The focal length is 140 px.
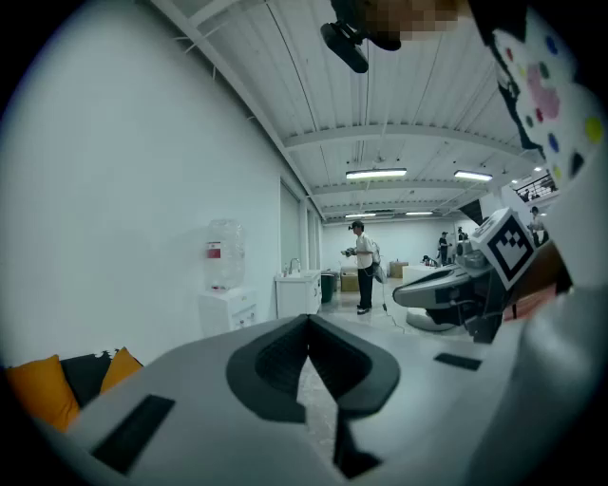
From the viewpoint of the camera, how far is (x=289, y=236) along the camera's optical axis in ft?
9.854

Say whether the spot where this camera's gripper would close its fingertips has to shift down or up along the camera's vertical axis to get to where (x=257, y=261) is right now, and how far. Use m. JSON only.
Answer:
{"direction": "down", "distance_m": 0.138}

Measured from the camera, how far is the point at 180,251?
70.3 centimetres

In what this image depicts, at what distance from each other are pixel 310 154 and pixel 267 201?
4.649 feet

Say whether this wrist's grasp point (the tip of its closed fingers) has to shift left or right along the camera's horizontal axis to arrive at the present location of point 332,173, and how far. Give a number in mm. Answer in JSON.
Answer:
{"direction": "right", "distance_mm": 637}

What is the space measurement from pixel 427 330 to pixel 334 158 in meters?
3.262

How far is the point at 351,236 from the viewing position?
4898mm

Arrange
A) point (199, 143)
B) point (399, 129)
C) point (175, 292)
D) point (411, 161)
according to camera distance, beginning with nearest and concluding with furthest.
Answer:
point (175, 292) → point (199, 143) → point (399, 129) → point (411, 161)

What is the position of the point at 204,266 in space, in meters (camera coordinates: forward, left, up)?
(0.871, 0.697, -0.154)

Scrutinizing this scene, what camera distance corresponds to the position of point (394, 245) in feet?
16.119

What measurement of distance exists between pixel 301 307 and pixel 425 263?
176.08 inches

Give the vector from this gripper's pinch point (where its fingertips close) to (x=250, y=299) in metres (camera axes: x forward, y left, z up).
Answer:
(0.784, 0.377, -0.319)

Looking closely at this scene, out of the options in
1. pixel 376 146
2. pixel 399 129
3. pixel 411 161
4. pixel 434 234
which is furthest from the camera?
pixel 434 234

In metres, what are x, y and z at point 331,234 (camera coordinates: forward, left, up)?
(5.136, -0.935, 0.336)

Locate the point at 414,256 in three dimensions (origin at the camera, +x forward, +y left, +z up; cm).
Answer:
(466.3, -414.3, -47.8)

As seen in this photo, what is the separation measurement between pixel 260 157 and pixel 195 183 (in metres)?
1.125

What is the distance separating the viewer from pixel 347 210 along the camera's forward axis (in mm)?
4833

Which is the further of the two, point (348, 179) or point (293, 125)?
point (348, 179)

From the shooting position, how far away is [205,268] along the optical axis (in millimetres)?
797

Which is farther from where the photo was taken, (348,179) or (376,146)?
(348,179)

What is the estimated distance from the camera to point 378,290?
12.619 feet

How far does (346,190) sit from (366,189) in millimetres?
528

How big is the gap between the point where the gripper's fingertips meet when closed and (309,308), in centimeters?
181.3

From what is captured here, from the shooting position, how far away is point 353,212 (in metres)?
4.894

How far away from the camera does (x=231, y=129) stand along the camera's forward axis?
3.601 ft

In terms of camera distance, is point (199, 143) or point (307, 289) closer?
point (199, 143)

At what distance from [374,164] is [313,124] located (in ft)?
4.125
